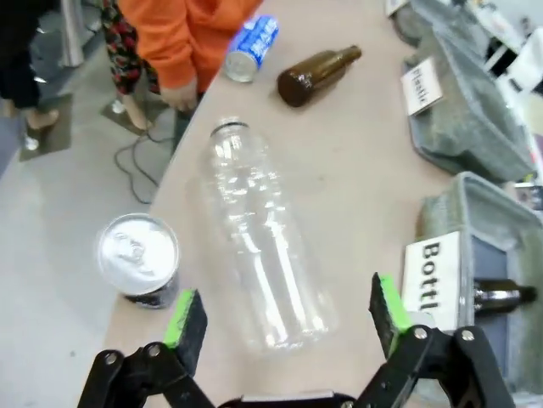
[request] Does the surface at (410, 99) lie beyond 60 cm of the camera? Write 1 for yes and 0 for no.
[reply] 0
[request] Would you say the surface at (98, 144) sits under 54 cm away from the camera? Write 1 for yes and 0 for no.
[reply] 0
[request] What's the camera depth reading for the surface at (164, 151) in cm?
[reply] 131.0
